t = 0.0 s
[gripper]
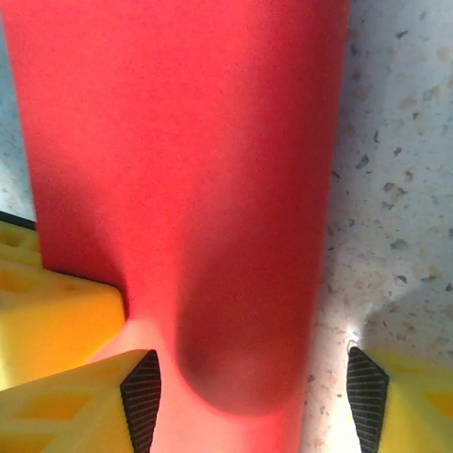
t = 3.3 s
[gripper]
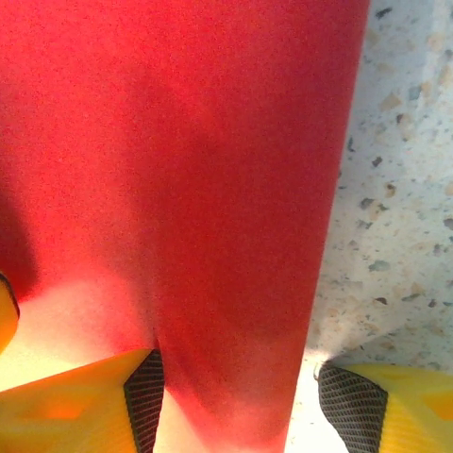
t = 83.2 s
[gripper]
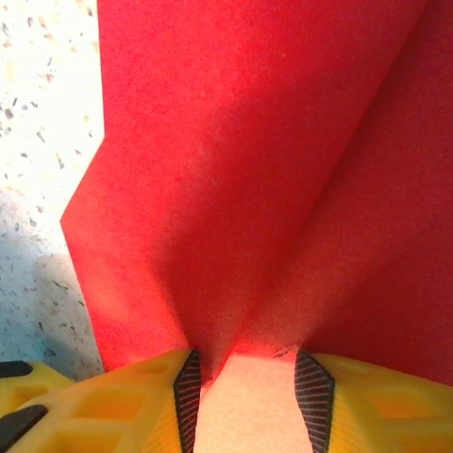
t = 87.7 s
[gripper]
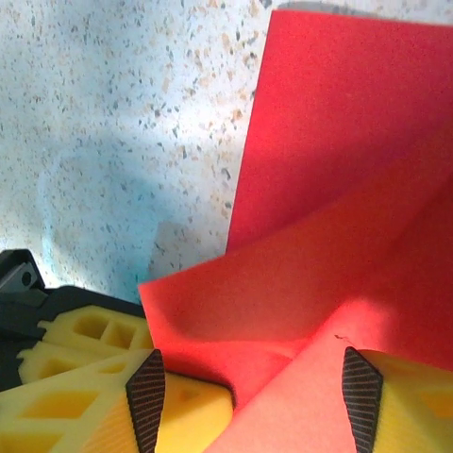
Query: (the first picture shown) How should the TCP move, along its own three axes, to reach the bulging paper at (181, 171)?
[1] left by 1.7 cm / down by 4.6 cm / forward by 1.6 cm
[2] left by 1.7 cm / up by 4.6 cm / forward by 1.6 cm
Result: 2
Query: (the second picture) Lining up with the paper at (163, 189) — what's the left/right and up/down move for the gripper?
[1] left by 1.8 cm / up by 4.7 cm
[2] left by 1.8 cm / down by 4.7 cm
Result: 1
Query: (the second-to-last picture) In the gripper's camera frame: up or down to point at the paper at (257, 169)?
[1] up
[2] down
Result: 1
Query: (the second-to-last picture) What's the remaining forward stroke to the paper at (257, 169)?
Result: 0.5 cm.
